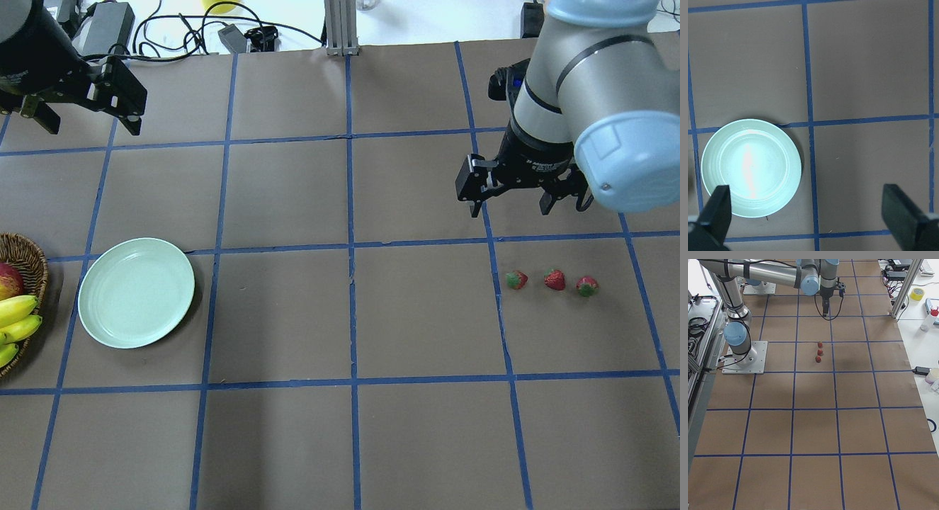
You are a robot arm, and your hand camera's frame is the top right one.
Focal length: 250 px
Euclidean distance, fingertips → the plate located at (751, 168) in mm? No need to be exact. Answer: Something like 367 millimeters.
